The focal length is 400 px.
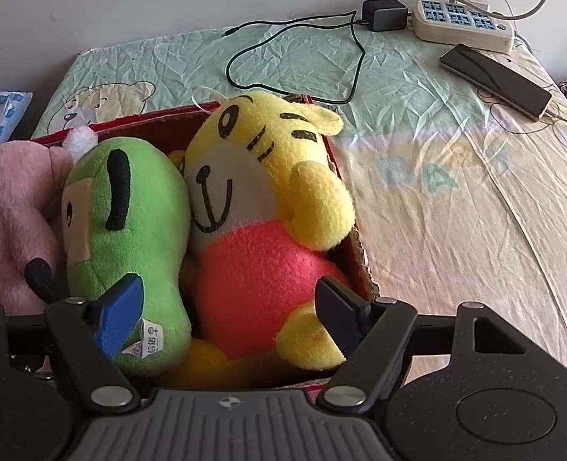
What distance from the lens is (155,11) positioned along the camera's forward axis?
0.54 meters

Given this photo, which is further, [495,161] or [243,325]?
[495,161]

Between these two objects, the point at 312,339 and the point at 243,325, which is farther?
the point at 243,325

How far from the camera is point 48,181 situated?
0.657 ft

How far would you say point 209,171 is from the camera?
214 mm

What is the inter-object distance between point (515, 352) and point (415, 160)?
34.5 centimetres

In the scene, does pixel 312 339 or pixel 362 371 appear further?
pixel 312 339

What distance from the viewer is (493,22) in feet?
1.64

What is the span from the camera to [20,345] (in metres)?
0.08

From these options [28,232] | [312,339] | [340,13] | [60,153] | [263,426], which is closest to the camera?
[263,426]

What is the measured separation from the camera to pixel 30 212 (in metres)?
0.19

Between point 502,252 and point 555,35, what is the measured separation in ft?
2.09

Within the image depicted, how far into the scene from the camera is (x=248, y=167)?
0.20 meters

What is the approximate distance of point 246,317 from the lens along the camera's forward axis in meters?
0.20

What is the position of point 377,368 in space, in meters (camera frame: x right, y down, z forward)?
(0.018, 0.026, 0.070)

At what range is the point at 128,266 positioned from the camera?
174 mm

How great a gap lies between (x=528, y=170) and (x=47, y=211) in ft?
1.47

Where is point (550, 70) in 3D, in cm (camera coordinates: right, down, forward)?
(61.5, -32.8, 69.3)

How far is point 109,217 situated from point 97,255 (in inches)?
0.76

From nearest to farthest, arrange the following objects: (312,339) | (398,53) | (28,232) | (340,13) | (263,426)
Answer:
(263,426) < (312,339) < (28,232) < (398,53) < (340,13)

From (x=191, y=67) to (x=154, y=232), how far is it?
405 millimetres

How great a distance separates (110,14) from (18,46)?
0.633 ft

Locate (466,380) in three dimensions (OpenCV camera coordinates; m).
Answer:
(0.033, 0.028, 0.063)
